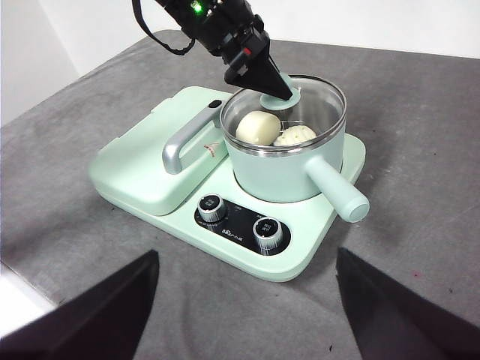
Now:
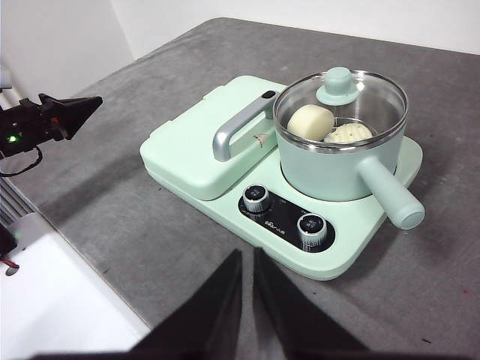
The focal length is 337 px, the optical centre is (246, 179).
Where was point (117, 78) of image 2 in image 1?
[60, 98]
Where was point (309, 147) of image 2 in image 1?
[258, 152]
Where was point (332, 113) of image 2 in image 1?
[278, 117]
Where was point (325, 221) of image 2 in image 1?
[280, 223]
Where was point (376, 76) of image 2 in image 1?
[315, 78]
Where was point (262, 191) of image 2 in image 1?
[217, 200]
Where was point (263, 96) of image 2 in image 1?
[210, 106]
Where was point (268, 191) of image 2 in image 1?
[222, 199]
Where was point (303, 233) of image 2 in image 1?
[259, 237]
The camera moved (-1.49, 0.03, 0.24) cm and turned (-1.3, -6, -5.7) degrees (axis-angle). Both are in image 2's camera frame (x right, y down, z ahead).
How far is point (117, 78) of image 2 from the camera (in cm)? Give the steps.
Match in image 1: (60, 98)
Lens distortion: small
With the camera's turn undone = (60, 98) rotated by (1.3, 6, 5.7) degrees = (111, 78)
Shift in x = 111 - 117 = -6 px, too small to triangulate
Estimated depth ~ 90.5 cm
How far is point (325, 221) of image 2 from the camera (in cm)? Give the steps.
Match in image 1: (280, 223)
Lens distortion: small
With the camera's turn undone = (280, 223) rotated by (1.3, 6, 5.7) degrees = (312, 221)
Shift in x = 312 - 325 = -13 px
Pixels from centre = 312 - 246 = 66 px
Depth = (focal length * move right - pixels from centre * move ahead) / shift = (337 * (-1.49) - 66 * 0.24) / (-13) = (-502.13 - 15.84) / (-13) = -517.97 / (-13) = 39.8 cm
